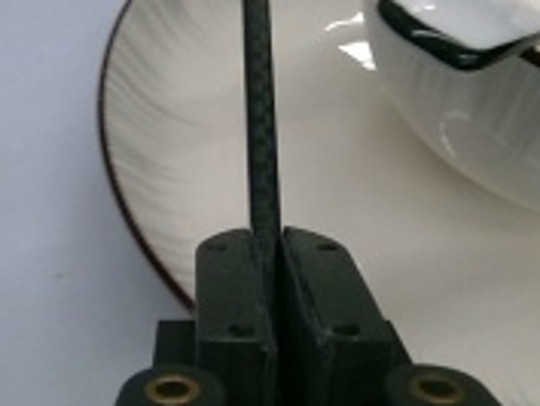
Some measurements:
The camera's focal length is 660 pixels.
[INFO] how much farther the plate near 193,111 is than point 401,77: 4.1 cm.
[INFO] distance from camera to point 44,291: 16.2 cm.
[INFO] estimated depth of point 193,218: 16.3 cm.
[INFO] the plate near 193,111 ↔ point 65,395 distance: 8.3 cm.
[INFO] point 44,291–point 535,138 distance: 11.6 cm.
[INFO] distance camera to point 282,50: 19.9 cm.
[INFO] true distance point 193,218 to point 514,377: 8.1 cm.
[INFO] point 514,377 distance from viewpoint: 15.0 cm.
